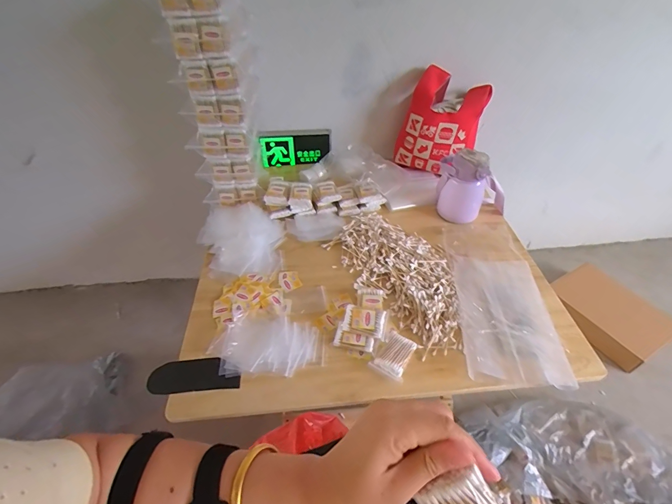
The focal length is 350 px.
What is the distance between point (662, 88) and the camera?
1.10 metres

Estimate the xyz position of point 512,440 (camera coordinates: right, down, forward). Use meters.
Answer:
(0.445, 0.476, 0.882)

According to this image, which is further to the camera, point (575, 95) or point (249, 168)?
point (575, 95)

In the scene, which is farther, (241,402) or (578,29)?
(578,29)

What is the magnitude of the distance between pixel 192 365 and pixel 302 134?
694mm

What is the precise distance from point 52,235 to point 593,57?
1891mm

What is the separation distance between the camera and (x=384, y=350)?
627 millimetres

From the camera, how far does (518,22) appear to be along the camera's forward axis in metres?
1.00

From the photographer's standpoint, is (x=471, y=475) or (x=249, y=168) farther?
(x=249, y=168)

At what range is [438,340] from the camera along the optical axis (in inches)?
25.40

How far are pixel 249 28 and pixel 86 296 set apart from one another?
1.18 meters

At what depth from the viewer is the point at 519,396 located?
1045 mm

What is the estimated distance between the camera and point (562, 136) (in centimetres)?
121.1

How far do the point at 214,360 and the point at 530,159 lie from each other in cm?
123.7

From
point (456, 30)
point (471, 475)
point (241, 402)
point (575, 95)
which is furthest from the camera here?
point (575, 95)

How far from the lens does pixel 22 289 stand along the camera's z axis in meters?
1.39

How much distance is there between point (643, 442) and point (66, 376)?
1639 millimetres

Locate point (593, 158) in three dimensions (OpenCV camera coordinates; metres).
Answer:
(0.918, -0.334, 1.248)

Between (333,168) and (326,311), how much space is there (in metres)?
0.43

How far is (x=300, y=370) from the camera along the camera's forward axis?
0.62m

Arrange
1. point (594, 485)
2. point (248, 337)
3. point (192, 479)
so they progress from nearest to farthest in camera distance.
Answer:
point (192, 479) → point (248, 337) → point (594, 485)

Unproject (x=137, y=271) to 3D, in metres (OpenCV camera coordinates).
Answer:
(-0.808, 0.078, 1.425)

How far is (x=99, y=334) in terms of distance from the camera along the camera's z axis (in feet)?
4.06
